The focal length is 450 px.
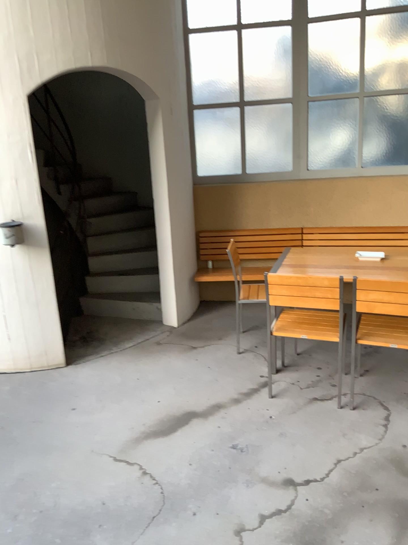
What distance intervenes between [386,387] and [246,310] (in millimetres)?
1781

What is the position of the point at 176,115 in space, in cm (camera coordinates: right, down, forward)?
(-25, -142, 423)

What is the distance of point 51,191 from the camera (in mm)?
4922

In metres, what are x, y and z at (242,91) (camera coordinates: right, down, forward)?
(0.39, -1.74, 4.50)

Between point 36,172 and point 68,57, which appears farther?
point 36,172

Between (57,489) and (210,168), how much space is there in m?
3.38

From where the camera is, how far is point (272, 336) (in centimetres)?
303

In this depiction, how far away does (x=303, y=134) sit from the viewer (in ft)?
14.8

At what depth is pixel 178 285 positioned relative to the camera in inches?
169

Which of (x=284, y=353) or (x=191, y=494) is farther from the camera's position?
(x=284, y=353)

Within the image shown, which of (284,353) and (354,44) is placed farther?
(354,44)

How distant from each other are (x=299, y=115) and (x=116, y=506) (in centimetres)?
379

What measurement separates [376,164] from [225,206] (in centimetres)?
152

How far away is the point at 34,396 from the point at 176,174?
2.29 meters

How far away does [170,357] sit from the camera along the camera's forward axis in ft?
11.7

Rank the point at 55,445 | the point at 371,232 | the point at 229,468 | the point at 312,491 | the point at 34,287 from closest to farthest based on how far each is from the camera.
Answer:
1. the point at 312,491
2. the point at 229,468
3. the point at 55,445
4. the point at 34,287
5. the point at 371,232

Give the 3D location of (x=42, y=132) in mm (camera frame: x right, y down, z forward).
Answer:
(-1665, -1392, 4680)

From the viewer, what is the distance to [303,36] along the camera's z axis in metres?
4.27

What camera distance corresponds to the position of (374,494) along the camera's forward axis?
2.07m

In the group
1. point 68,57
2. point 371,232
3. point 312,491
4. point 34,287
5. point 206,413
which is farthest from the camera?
point 371,232

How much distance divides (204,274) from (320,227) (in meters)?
1.27

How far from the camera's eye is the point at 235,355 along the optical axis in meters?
3.57

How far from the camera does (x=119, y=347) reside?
384 centimetres
